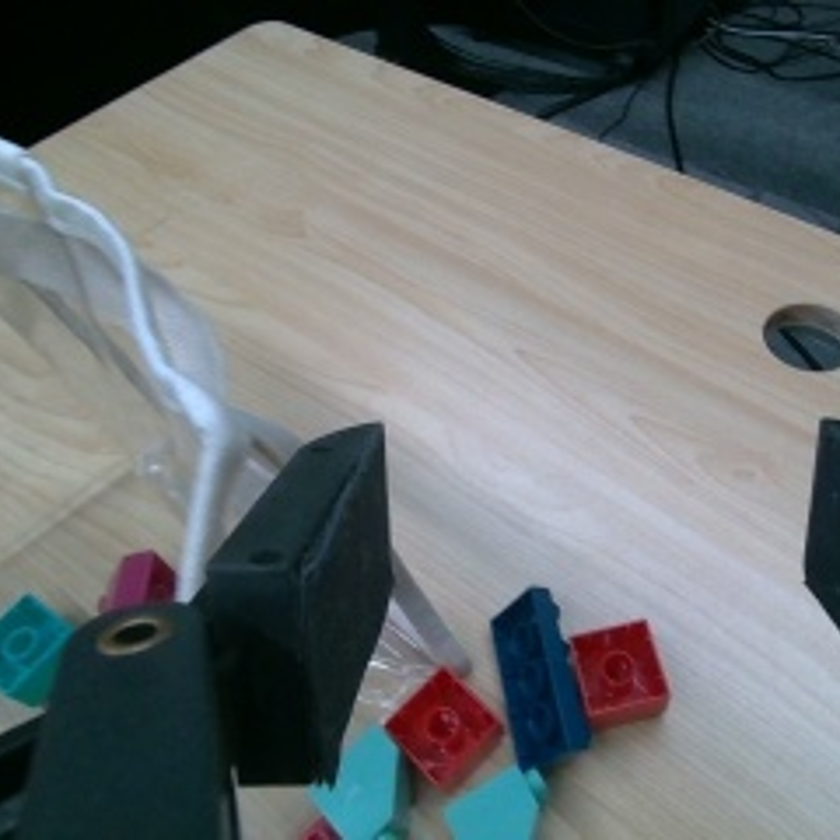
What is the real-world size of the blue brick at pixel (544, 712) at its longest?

0.061 m.

